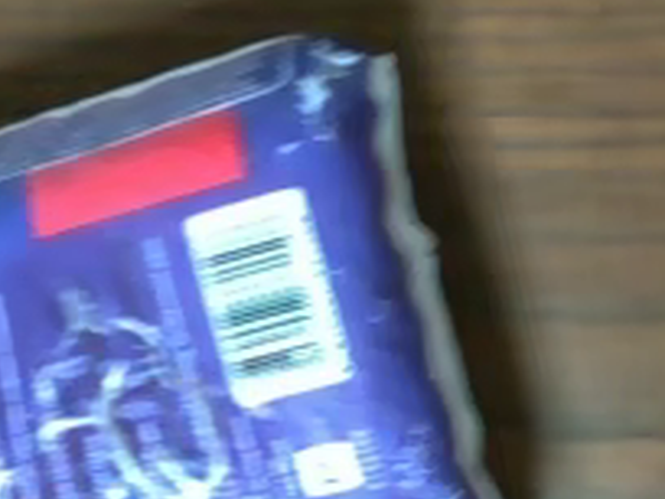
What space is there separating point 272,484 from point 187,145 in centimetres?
5.9

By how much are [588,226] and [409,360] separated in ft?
0.20

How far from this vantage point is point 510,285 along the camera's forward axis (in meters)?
0.23

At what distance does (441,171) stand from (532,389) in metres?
0.05

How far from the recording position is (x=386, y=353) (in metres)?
0.18

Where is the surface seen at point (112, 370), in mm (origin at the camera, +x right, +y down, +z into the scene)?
(-38, 21, 178)

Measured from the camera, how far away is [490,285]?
225 millimetres

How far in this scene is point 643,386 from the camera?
22.5 cm

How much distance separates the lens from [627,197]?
219 millimetres

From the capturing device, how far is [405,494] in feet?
0.59

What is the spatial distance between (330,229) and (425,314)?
0.02m

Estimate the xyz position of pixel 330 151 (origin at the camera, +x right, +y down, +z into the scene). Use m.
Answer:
(0.000, -0.016, 0.174)

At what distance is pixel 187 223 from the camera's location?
0.18m

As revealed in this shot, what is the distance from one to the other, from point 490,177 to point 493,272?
20mm

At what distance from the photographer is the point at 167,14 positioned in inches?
8.81

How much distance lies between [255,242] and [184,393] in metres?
0.03

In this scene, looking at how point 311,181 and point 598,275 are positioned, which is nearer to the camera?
point 311,181

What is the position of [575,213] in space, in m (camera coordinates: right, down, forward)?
(0.049, -0.007, 0.221)

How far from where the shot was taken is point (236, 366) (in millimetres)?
177
